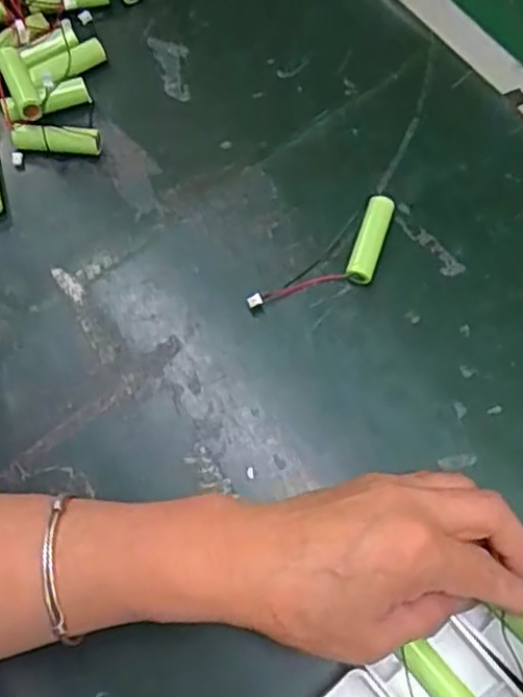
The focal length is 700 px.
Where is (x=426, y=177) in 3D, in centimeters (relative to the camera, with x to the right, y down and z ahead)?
(9.6, -9.9, 40.2)

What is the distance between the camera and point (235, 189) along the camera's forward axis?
15.77 inches

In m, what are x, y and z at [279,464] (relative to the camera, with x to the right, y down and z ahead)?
(0.009, 0.058, 0.349)

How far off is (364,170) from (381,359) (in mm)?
115

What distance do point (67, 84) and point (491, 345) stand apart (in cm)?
28.8

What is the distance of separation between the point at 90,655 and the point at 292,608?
0.368 feet

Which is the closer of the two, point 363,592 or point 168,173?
point 363,592

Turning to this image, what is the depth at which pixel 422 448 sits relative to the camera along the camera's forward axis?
0.350 meters

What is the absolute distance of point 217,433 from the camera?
353 mm

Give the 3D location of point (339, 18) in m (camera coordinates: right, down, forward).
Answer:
(0.050, -0.211, 0.443)

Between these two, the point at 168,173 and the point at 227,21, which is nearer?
the point at 168,173

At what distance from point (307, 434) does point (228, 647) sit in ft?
0.350

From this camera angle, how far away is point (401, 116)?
0.414m

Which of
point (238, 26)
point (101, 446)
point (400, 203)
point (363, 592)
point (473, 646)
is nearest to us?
point (363, 592)

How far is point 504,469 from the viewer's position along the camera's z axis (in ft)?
1.141

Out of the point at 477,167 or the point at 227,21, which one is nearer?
the point at 477,167

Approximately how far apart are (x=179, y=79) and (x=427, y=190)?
0.168 meters

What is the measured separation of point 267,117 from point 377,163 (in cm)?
7.3

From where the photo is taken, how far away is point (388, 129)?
1.346 feet

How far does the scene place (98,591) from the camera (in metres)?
0.274

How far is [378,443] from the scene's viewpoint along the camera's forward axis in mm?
352

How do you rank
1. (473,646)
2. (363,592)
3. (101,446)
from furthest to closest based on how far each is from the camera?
(101,446) > (473,646) > (363,592)

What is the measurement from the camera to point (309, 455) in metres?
0.351
